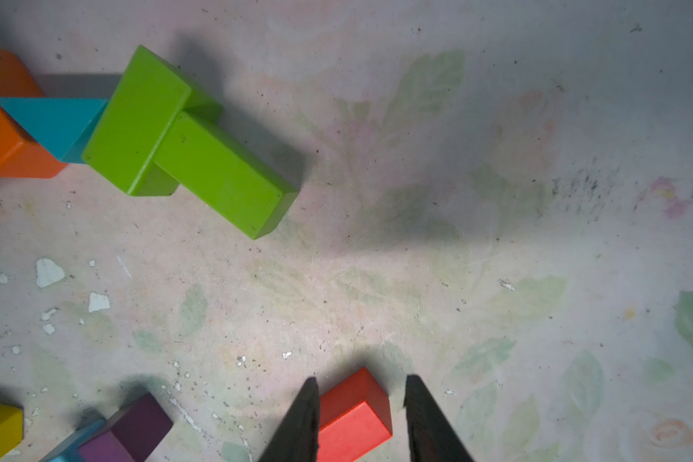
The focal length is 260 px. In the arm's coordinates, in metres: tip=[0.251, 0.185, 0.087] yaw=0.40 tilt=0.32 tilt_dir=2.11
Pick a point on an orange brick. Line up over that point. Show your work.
Orange brick: pixel (354, 406)
Going straight down, the gripper lands at: (361, 298)
Offset right in the image ≈ -0.003 m
Offset up in the image ≈ -0.050 m
Image right, in the arm's axes = (cos(yaw), sin(yaw)) = (cos(0.40), sin(0.40)) = (0.921, 0.389)
Image up, in the arm's axes = (-sin(yaw), cos(yaw)) = (-0.389, 0.921)
Move = offset right · image right + offset up · image up = -0.003 · (0.921, 0.389) + (-0.050) · (-0.389, 0.921) = (0.017, -0.047) m
Goal = tip + move = (0.251, 0.185) + (0.017, -0.047) = (0.268, 0.138) m
Length of the move = √(0.017² + (-0.047)²) = 0.050 m
Lined up to begin with (within 0.02 m)? 0.050 ≥ 0.02, so no
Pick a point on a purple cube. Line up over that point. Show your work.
Purple cube: pixel (135, 430)
Going straight down, the gripper lands at: (361, 298)
Offset right in the image ≈ -0.144 m
Offset up in the image ≈ -0.077 m
Image right, in the arm's axes = (cos(yaw), sin(yaw)) = (cos(0.40), sin(0.40)) = (0.921, 0.389)
Image up, in the arm's axes = (-sin(yaw), cos(yaw)) = (-0.389, 0.921)
Move = offset right · image right + offset up · image up = -0.144 · (0.921, 0.389) + (-0.077) · (-0.389, 0.921) = (-0.103, -0.127) m
Goal = tip + move = (0.251, 0.185) + (-0.103, -0.127) = (0.148, 0.058) m
Length of the move = √((-0.103)² + (-0.127)²) = 0.164 m
Lined up to begin with (within 0.02 m)? 0.164 ≥ 0.02, so no
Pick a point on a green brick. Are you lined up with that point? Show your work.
Green brick: pixel (156, 91)
Going straight down, the gripper lands at: (361, 298)
Offset right in the image ≈ -0.098 m
Offset up in the image ≈ 0.109 m
Image right, in the arm's axes = (cos(yaw), sin(yaw)) = (cos(0.40), sin(0.40)) = (0.921, 0.389)
Image up, in the arm's axes = (-sin(yaw), cos(yaw)) = (-0.389, 0.921)
Move = offset right · image right + offset up · image up = -0.098 · (0.921, 0.389) + 0.109 · (-0.389, 0.921) = (-0.133, 0.062) m
Goal = tip + move = (0.251, 0.185) + (-0.133, 0.062) = (0.118, 0.247) m
Length of the move = √((-0.133)² + 0.062²) = 0.147 m
Lined up (within 0.02 m)? 0.147 ≥ 0.02, so no
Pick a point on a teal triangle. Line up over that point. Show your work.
Teal triangle: pixel (60, 121)
Going straight down, the gripper lands at: (361, 298)
Offset right in the image ≈ -0.147 m
Offset up in the image ≈ 0.096 m
Image right, in the arm's axes = (cos(yaw), sin(yaw)) = (cos(0.40), sin(0.40)) = (0.921, 0.389)
Image up, in the arm's axes = (-sin(yaw), cos(yaw)) = (-0.389, 0.921)
Move = offset right · image right + offset up · image up = -0.147 · (0.921, 0.389) + 0.096 · (-0.389, 0.921) = (-0.173, 0.031) m
Goal = tip + move = (0.251, 0.185) + (-0.173, 0.031) = (0.078, 0.216) m
Length of the move = √((-0.173)² + 0.031²) = 0.176 m
Lined up to begin with (within 0.02 m)? 0.176 ≥ 0.02, so no
